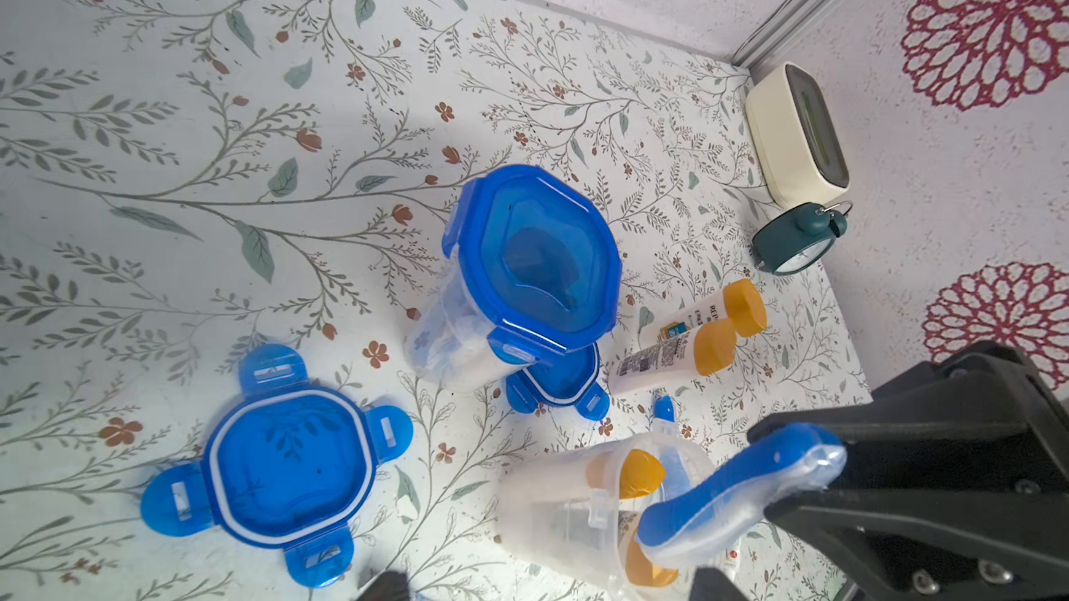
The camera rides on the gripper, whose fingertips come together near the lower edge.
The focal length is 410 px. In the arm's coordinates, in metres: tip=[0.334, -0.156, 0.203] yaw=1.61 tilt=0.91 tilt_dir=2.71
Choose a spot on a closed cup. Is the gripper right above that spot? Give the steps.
Closed cup: at (447, 337)
Spot straight below the gripper: (400, 535)
Error right in the image ≈ -0.001 m
Error up in the image ≈ 0.097 m
Image right, in the arm's axes = (cos(yaw), sin(yaw)) = (cos(1.61), sin(1.61)) = (-0.039, 0.999)
Image up, in the arm's axes = (-sin(yaw), cos(yaw)) = (-0.999, -0.039)
Move = error right × image right + error up × image up = -0.001 × (-0.039, 0.999) + 0.097 × (-0.999, -0.039) = (-0.097, -0.005) m
New position = tip + move = (0.334, -0.156) + (-0.097, -0.005) = (0.237, -0.161) m
Length of the move = √((-0.097)² + (-0.005)²) = 0.097 m
Lined up (within 0.02 m)? 0.097 ≥ 0.02, so no
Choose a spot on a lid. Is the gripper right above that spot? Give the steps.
Lid: at (286, 463)
Spot straight below the gripper: (400, 535)
Error right in the image ≈ -0.068 m
Error up in the image ≈ 0.039 m
Image right, in the arm's axes = (cos(yaw), sin(yaw)) = (cos(1.61), sin(1.61)) = (-0.039, 0.999)
Image up, in the arm's axes = (-sin(yaw), cos(yaw)) = (-0.999, -0.039)
Move = error right × image right + error up × image up = -0.068 × (-0.039, 0.999) + 0.039 × (-0.999, -0.039) = (-0.036, -0.069) m
New position = tip + move = (0.334, -0.156) + (-0.036, -0.069) = (0.298, -0.225) m
Length of the move = √((-0.036)² + (-0.069)²) = 0.078 m
Lined up (within 0.02 m)? 0.078 ≥ 0.02, so no
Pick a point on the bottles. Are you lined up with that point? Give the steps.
Bottles: at (664, 356)
Spot straight below the gripper: (400, 535)
Error right in the image ≈ 0.173 m
Error up in the image ≈ 0.118 m
Image right, in the arm's axes = (cos(yaw), sin(yaw)) = (cos(1.61), sin(1.61)) = (-0.039, 0.999)
Image up, in the arm's axes = (-sin(yaw), cos(yaw)) = (-0.999, -0.039)
Move = error right × image right + error up × image up = 0.173 × (-0.039, 0.999) + 0.118 × (-0.999, -0.039) = (-0.125, 0.168) m
New position = tip + move = (0.334, -0.156) + (-0.125, 0.168) = (0.209, 0.012) m
Length of the move = √((-0.125)² + 0.168²) = 0.209 m
Lined up (within 0.02 m)? 0.209 ≥ 0.02, so no
